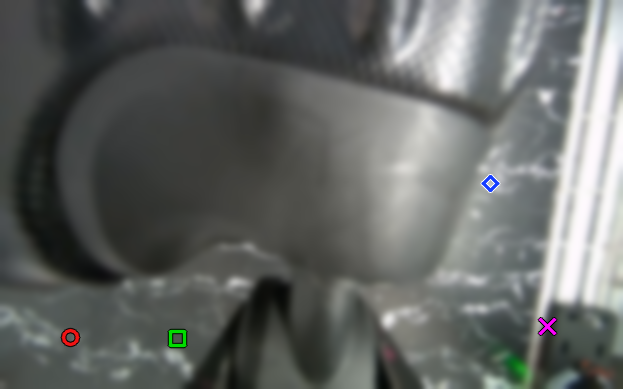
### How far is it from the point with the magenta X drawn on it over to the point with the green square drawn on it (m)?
0.455

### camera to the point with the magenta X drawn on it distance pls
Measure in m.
0.264

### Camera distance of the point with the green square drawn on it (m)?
0.275

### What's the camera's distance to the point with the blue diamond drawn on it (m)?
0.251

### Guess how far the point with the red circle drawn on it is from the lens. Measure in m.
0.279

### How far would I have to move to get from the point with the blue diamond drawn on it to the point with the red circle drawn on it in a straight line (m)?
0.547

